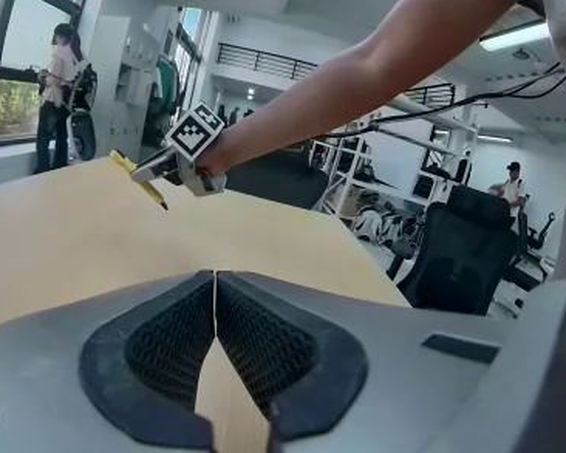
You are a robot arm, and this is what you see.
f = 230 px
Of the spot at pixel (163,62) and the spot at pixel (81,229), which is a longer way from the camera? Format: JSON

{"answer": "spot at pixel (163,62)"}

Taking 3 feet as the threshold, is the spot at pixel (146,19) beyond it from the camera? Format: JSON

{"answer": true}

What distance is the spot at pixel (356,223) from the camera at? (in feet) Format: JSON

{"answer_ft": 11}

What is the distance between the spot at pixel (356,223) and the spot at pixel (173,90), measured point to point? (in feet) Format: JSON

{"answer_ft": 12}

